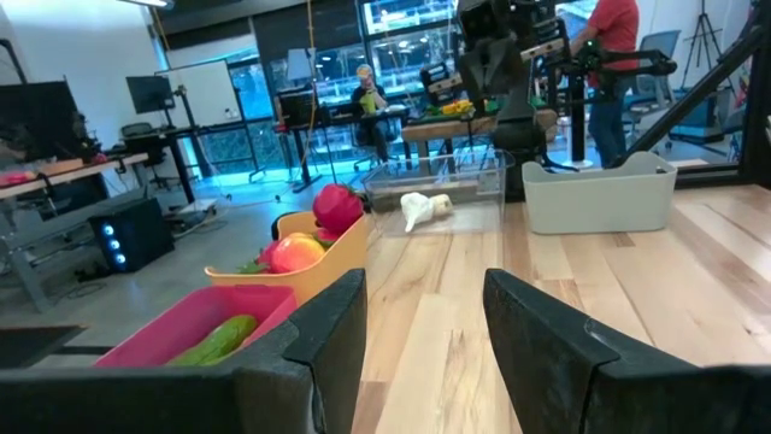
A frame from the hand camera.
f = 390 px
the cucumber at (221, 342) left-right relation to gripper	Left.
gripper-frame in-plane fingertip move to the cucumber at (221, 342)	Left 17 cm / down 18 cm.
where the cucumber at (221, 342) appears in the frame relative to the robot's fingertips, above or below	Below.
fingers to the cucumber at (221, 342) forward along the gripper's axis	21 cm.
